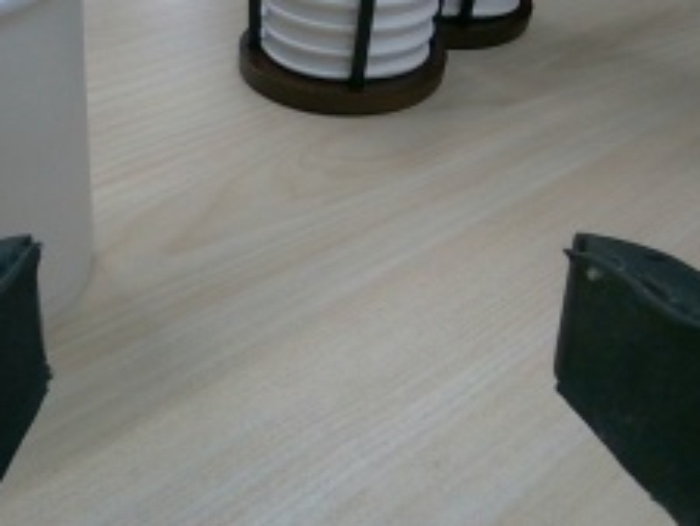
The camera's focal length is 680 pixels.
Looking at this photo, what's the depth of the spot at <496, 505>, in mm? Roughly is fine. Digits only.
181
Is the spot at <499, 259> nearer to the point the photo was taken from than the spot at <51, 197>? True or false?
false
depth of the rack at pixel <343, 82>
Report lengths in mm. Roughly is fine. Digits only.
316
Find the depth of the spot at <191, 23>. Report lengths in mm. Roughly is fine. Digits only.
384
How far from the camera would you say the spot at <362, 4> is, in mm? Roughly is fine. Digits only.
287
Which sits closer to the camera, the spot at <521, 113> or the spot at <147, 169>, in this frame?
spot at <147, 169>
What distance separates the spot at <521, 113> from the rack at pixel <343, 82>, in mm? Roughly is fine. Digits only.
87
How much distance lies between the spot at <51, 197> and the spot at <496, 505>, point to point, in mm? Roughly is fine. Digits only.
143
